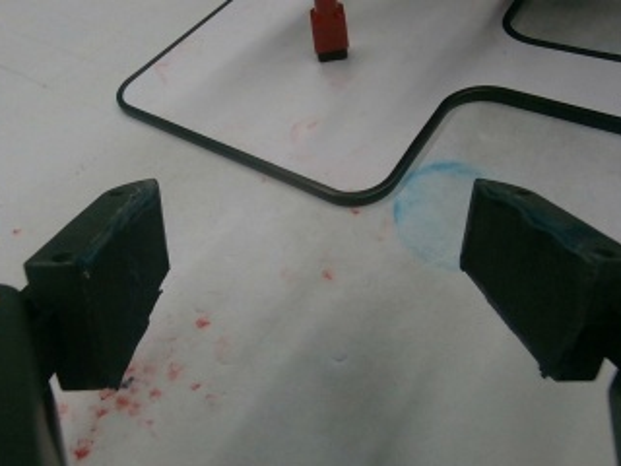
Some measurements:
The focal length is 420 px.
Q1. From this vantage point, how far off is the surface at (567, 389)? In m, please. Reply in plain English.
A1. The image puts the surface at (567, 389) at a depth of 0.119 m.

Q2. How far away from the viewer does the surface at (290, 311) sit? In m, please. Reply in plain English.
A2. The distance from the camera to the surface at (290, 311) is 0.142 m.

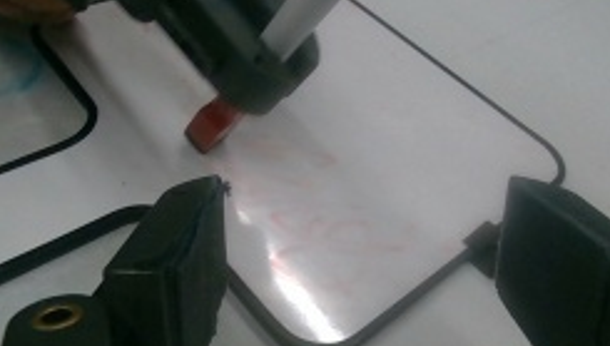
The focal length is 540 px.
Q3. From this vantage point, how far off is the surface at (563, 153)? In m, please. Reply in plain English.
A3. The image puts the surface at (563, 153) at a depth of 0.251 m.

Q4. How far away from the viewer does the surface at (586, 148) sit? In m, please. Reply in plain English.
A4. The distance from the camera to the surface at (586, 148) is 0.257 m.

